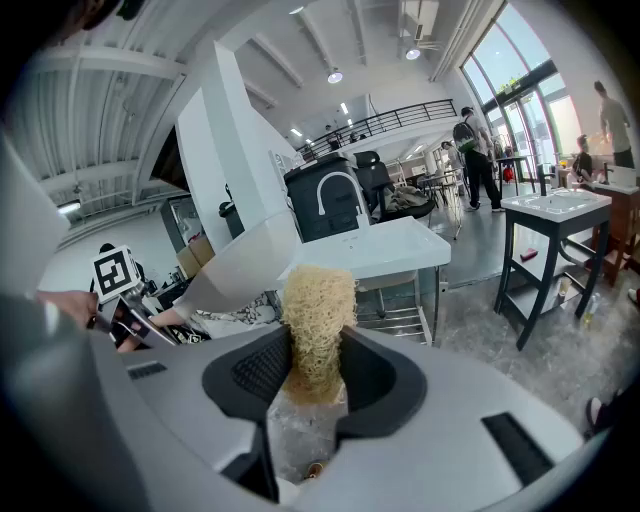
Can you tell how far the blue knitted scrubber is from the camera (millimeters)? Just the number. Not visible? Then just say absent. absent
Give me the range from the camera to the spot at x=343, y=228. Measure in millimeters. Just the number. 1109
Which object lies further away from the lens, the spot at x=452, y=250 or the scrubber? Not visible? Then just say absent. spot at x=452, y=250
